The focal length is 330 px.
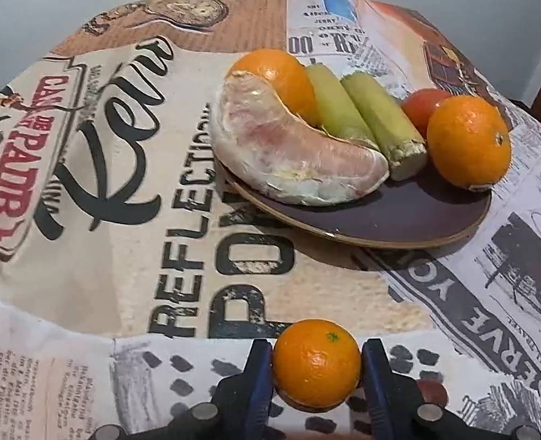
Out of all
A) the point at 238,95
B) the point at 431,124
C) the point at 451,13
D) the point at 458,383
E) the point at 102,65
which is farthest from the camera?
the point at 451,13

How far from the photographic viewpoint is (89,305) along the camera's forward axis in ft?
0.48

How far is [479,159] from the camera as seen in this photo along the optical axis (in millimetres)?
166

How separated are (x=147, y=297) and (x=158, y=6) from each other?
0.45 metres

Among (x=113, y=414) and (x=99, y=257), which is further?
(x=99, y=257)

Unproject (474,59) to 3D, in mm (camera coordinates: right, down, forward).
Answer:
(1054, -928, 1420)

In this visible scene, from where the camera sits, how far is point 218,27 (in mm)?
401

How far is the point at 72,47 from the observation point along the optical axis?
0.34m

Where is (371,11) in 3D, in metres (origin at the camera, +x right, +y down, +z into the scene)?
(0.150, -0.353, 0.458)

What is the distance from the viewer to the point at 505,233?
18.8cm

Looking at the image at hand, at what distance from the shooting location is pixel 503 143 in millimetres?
166

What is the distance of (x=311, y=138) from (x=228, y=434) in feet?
0.48

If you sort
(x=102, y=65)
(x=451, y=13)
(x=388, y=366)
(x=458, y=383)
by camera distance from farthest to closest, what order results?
1. (x=451, y=13)
2. (x=102, y=65)
3. (x=458, y=383)
4. (x=388, y=366)

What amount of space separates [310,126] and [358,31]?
318mm

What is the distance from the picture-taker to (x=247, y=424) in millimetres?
72

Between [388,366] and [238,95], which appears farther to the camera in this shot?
[238,95]

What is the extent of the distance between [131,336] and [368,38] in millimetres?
442

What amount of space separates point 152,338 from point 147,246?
0.174 ft

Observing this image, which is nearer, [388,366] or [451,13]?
[388,366]

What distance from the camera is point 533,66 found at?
57.60 inches

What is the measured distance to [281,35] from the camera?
15.94 inches

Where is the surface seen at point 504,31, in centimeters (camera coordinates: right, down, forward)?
(119.9, -110.3, 127.1)

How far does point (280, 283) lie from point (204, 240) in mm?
47
